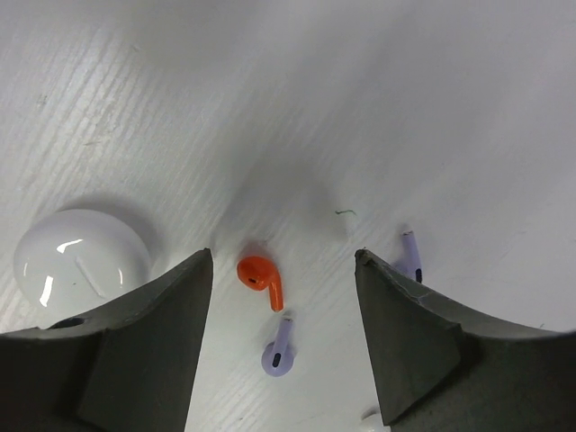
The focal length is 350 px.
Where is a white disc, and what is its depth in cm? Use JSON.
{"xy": [81, 261], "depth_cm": 13.0}
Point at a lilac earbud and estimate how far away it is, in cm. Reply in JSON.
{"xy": [277, 355], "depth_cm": 16.8}
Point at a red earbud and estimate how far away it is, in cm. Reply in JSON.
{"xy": [259, 277], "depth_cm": 15.4}
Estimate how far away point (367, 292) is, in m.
0.129
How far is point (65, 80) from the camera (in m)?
0.121
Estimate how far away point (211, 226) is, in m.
0.150
